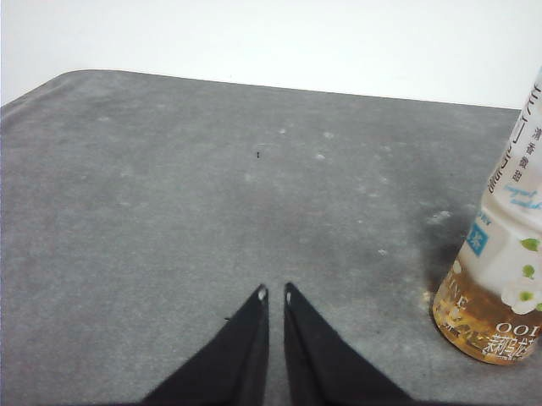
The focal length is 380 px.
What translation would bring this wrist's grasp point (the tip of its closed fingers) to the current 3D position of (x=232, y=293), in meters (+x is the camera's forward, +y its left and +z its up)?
(0.151, 0.033, -0.035)

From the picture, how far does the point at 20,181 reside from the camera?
372 millimetres

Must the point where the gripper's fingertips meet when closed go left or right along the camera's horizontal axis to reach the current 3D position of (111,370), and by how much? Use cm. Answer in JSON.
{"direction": "left", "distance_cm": 9.5}

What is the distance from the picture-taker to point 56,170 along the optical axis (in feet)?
1.290

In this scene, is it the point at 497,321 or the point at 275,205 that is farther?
the point at 275,205

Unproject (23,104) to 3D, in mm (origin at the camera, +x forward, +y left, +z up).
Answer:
(529, 348, 136)

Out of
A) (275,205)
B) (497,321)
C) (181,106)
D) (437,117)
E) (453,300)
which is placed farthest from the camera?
(437,117)

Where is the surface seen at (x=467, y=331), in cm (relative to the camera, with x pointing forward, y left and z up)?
(23.9, -11.8, -7.9)

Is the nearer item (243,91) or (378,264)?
(378,264)

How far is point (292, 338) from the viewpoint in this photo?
0.331ft

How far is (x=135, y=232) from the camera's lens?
32.3 centimetres

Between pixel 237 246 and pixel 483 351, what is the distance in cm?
18.7

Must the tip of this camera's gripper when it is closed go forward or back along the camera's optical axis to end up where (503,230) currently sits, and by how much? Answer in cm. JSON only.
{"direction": "forward", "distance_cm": 8.3}

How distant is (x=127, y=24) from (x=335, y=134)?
0.390m

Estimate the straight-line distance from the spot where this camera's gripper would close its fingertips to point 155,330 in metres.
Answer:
0.153

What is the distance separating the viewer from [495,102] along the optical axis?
67.4cm

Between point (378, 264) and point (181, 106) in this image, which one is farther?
point (181, 106)

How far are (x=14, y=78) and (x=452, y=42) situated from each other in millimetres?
747

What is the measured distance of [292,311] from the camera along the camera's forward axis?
0.332ft

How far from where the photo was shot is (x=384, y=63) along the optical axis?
643 mm

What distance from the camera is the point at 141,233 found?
32.3 cm

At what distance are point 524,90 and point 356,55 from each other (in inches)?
11.66

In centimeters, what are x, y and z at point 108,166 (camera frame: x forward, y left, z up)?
(40.8, 17.8, 4.0)

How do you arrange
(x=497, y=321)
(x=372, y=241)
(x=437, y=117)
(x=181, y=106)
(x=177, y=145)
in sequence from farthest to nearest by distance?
(x=437, y=117) → (x=181, y=106) → (x=177, y=145) → (x=372, y=241) → (x=497, y=321)

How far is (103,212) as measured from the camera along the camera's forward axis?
341mm

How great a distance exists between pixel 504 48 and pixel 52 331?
2.346ft

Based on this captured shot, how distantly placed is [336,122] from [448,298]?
36.5cm
